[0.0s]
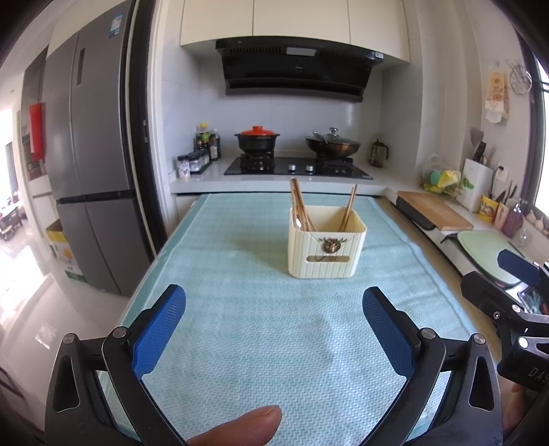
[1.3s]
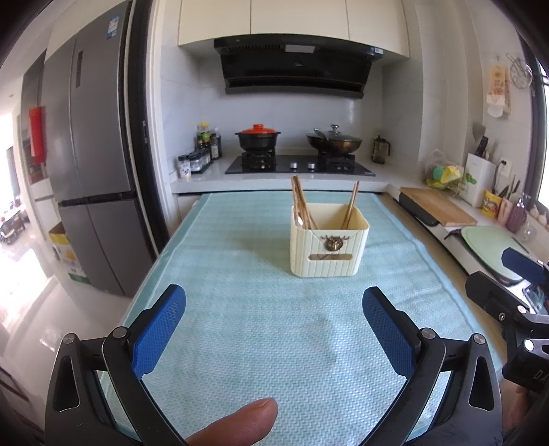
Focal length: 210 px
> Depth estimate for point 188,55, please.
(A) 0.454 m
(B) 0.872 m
(B)
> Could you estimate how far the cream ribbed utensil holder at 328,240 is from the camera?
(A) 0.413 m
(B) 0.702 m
(A)
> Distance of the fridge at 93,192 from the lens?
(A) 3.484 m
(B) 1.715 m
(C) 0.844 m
(C)
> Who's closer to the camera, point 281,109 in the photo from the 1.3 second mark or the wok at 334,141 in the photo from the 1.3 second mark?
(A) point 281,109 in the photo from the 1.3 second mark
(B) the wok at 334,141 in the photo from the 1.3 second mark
(B)
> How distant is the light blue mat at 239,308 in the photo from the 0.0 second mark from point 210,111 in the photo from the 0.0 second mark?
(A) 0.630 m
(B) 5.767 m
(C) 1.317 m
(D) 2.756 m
(C)
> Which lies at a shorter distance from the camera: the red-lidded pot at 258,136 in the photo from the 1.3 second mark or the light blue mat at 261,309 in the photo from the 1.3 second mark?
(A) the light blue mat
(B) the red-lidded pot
(A)
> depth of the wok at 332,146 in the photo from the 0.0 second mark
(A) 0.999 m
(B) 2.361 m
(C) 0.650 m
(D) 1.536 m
(A)
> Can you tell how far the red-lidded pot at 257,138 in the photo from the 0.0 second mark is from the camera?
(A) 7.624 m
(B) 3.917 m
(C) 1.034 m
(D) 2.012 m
(C)
